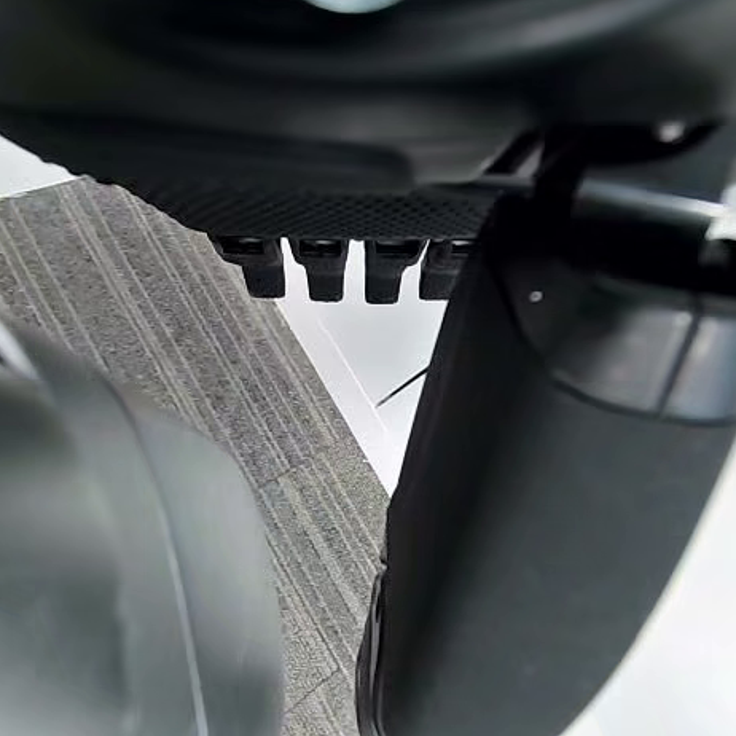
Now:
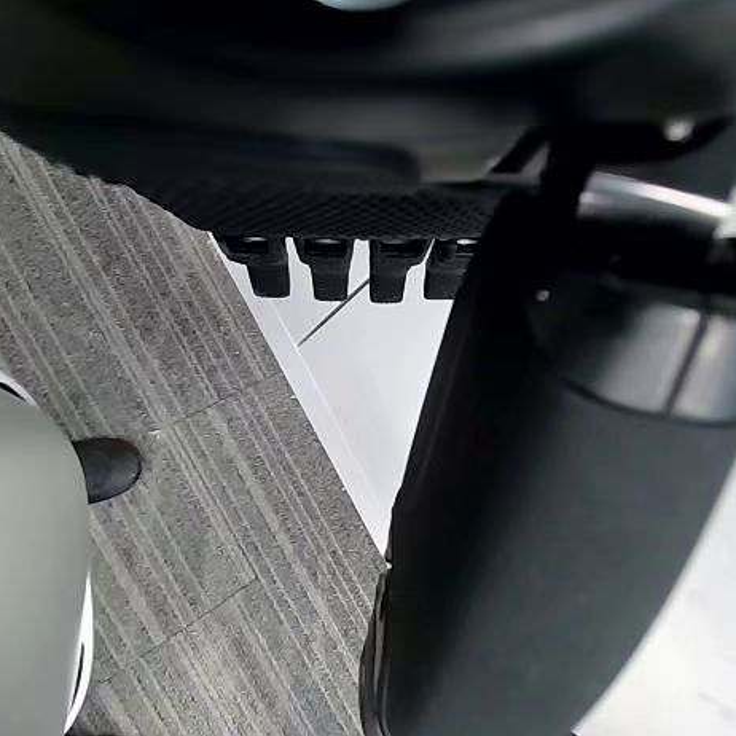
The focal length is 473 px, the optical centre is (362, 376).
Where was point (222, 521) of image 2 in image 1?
[299, 602]
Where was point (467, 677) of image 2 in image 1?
on the gripper
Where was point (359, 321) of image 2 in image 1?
hidden
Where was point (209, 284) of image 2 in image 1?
[277, 349]
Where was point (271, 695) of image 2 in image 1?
out of view
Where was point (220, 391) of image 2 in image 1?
[291, 458]
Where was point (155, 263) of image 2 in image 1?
[225, 332]
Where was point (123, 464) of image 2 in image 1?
hidden
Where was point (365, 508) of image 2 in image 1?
hidden
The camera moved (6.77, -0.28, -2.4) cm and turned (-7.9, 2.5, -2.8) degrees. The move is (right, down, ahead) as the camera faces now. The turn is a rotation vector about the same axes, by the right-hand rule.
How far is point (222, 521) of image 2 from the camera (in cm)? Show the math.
Match in image 1: (299, 602)
Lens distortion: small
With the camera's turn undone = (299, 602) rotated by (7.9, -2.5, 2.8) degrees = (273, 524)
Parallax in x = 273 - 222 = 51 px
Pixels from centre = 273 - 362 = -89 px
Depth = (focal length * move right - pixels from centre * move ahead) / parallax = (473 * 6.77 - (-89) * (-2.4)) / 51 = (3202.21 - 213.6) / 51 = 2988.61 / 51 = 58.6 cm
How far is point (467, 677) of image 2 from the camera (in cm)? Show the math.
Match in image 1: it moves with the camera, so can't triangulate
Estimated depth ~ 5.9 cm
